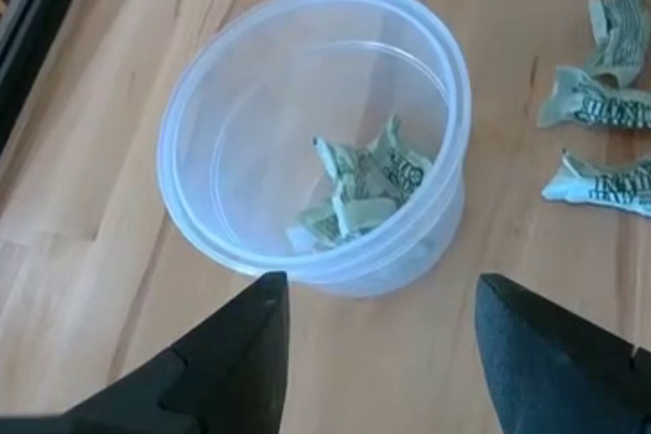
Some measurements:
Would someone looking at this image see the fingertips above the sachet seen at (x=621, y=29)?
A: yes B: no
B
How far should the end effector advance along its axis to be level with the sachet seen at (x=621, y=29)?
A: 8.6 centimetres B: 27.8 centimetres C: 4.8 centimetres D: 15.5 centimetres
D
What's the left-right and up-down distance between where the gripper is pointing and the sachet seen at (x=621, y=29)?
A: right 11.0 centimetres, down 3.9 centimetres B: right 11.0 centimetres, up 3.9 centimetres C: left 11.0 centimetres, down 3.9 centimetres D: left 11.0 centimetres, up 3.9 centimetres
B
